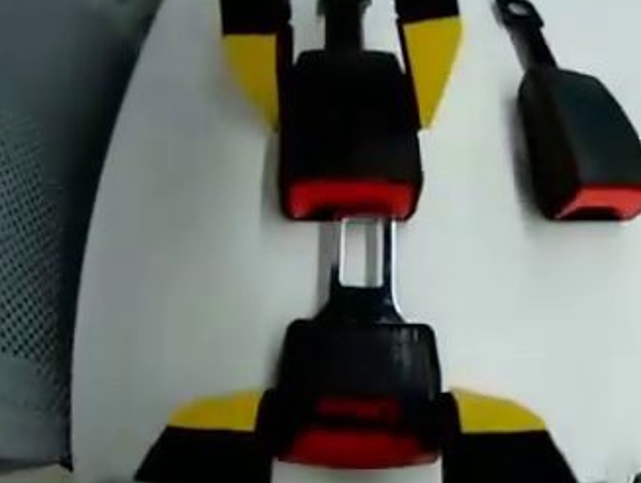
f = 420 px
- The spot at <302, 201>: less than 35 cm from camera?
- Yes.
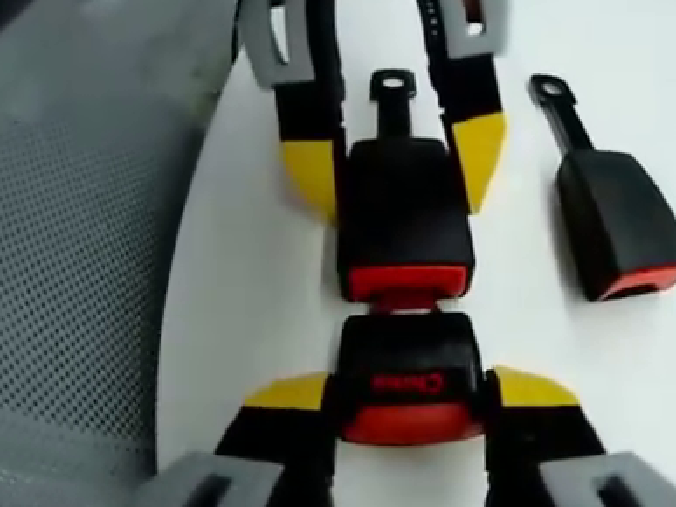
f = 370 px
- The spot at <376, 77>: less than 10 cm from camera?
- No.
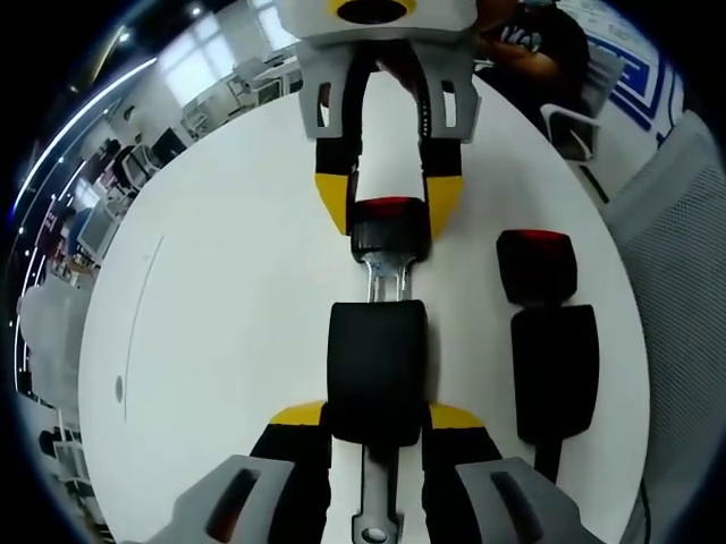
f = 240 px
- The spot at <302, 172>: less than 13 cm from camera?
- No.
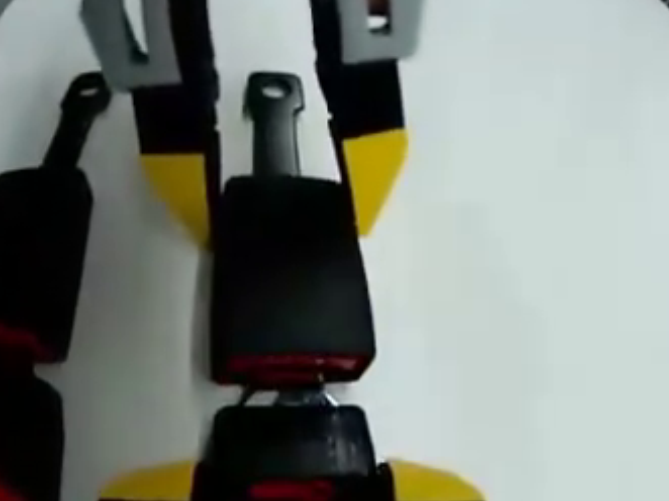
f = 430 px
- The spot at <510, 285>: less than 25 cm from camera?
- Yes.
